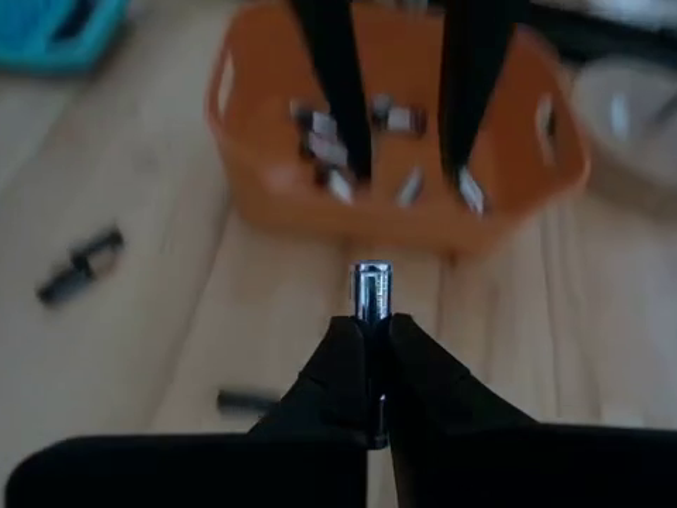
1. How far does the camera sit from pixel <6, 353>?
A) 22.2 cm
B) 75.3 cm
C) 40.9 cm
A
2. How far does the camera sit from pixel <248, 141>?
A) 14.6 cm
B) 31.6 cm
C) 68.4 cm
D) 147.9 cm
B
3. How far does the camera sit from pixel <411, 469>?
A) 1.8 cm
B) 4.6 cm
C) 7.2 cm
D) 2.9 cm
C
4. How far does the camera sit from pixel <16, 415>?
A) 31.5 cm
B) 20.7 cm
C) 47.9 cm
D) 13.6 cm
B
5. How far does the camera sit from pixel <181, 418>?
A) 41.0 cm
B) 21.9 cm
B
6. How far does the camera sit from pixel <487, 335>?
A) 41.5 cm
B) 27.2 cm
B
